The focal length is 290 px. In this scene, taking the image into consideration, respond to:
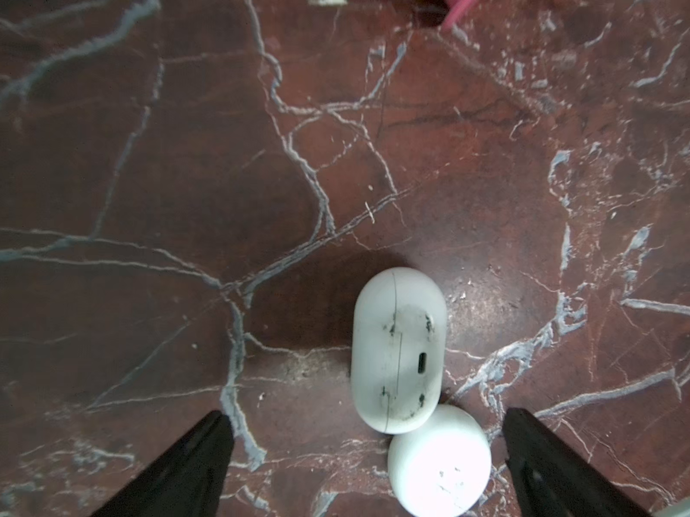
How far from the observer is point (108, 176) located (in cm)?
11.8

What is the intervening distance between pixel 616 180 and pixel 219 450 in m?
0.203

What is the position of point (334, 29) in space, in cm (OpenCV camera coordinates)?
(-0.4, -8.6, 11.7)

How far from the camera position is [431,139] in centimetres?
12.6

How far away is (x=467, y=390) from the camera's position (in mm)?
145

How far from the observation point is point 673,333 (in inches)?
5.99

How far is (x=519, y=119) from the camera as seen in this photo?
0.128m

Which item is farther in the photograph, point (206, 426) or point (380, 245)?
point (380, 245)

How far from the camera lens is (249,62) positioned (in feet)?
0.381

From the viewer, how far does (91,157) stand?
11.7 centimetres

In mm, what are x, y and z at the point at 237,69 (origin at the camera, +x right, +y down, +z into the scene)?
(-41, -69, 116)

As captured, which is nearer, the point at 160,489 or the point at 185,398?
the point at 160,489

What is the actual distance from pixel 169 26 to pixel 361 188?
0.295ft

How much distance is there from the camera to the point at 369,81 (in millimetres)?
120

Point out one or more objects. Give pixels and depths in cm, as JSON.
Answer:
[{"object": "round white case", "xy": [440, 460], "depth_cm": 12.5}, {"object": "oval white case", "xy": [396, 349], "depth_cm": 11.2}]

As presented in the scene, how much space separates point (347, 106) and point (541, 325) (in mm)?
139

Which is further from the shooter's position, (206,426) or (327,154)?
(327,154)

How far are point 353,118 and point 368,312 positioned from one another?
0.248 ft
